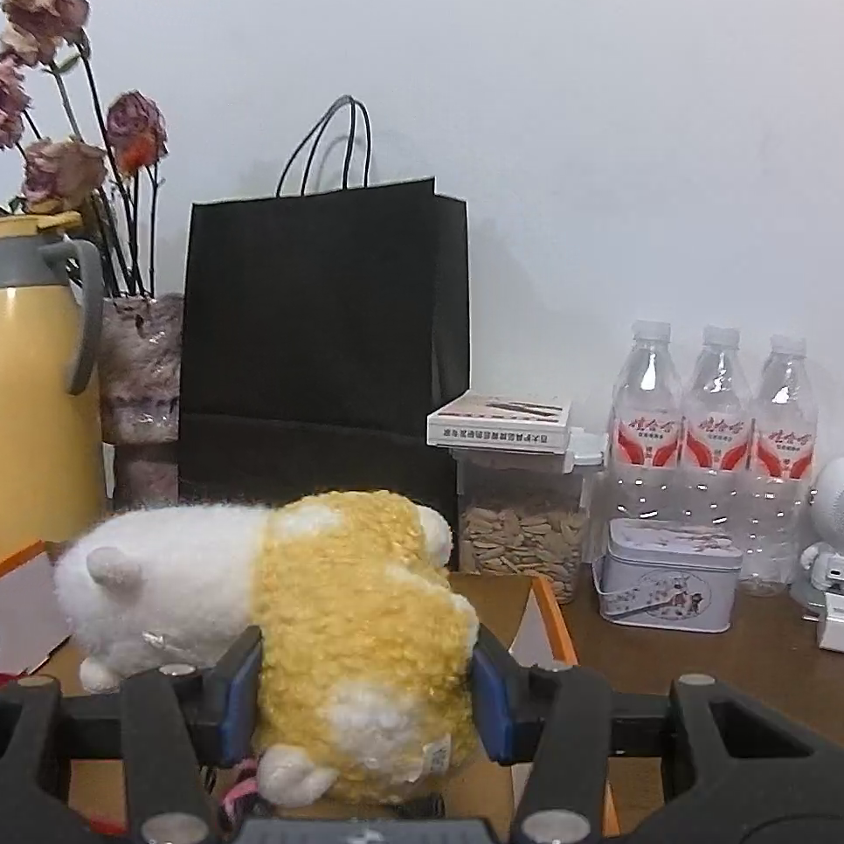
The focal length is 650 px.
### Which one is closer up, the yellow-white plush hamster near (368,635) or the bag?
the yellow-white plush hamster

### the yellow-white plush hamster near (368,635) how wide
roughly 4.2 centimeters

